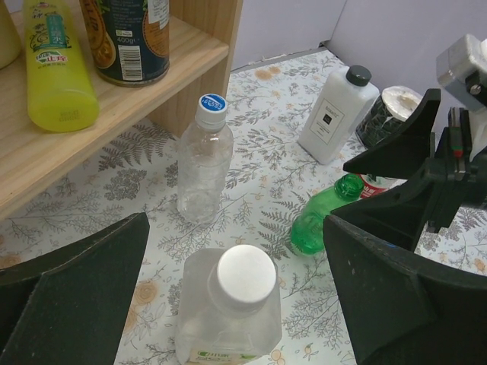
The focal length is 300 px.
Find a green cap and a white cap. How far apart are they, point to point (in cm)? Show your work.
Green cap: at (348, 188), depth ≈ 34.4 cm
White cap: at (210, 117), depth ≈ 29.4 cm
Gap in the image plane ≈ 17.0 cm
Depth gap = 34.4 - 29.4 = 5.0 cm
Total distance = sqrt(gap in the image plane^2 + depth gap^2) = sqrt(17.0^2 + 5.0^2) = 17.7 cm
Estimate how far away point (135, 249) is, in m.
0.133
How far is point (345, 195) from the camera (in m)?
0.346
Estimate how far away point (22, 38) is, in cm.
29.2
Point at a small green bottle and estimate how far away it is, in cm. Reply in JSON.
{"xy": [307, 231], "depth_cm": 40.8}
